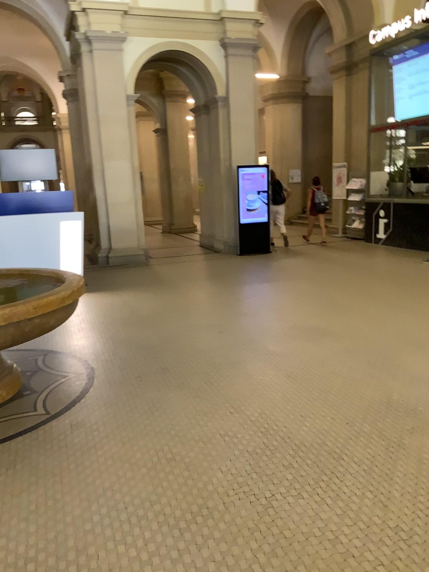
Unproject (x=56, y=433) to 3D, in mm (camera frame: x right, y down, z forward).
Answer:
(-982, 919, 2943)

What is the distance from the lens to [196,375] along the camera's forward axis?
146 inches

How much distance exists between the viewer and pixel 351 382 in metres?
3.48

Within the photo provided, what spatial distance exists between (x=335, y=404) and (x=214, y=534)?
54.7 inches

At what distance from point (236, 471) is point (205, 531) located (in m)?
0.45

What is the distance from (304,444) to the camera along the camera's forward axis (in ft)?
8.77

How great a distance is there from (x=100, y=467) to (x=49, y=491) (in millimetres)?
286

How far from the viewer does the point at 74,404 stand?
3320mm

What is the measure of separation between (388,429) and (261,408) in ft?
2.58

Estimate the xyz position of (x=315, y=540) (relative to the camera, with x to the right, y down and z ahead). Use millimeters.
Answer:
(411, 1056, 1969)

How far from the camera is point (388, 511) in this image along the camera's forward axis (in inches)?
83.3

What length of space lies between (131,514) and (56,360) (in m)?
2.22

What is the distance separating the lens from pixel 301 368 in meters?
3.76

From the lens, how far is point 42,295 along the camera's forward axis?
308 centimetres

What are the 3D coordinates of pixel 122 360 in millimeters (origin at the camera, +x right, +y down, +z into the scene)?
(-794, 647, 4102)

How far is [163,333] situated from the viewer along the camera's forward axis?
4746 millimetres

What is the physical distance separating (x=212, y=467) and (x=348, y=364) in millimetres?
1719

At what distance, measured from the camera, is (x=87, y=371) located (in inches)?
152
